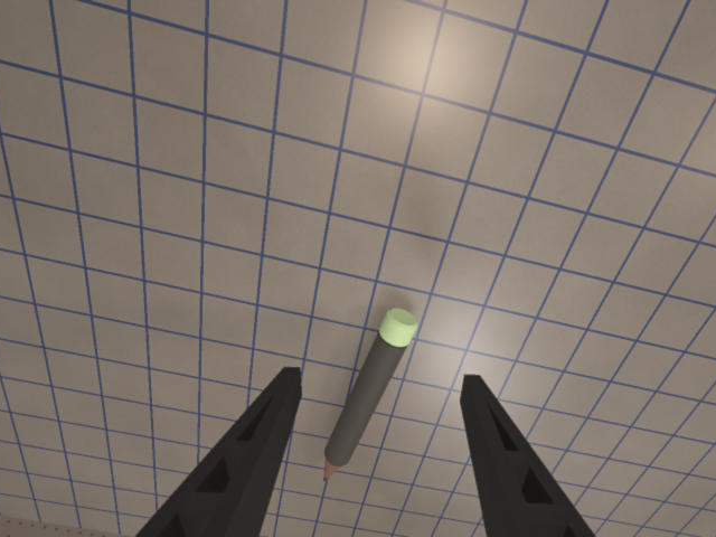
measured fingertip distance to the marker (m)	0.037
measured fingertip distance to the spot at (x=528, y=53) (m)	0.108
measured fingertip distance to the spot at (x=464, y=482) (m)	0.114
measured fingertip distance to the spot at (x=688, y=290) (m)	0.124
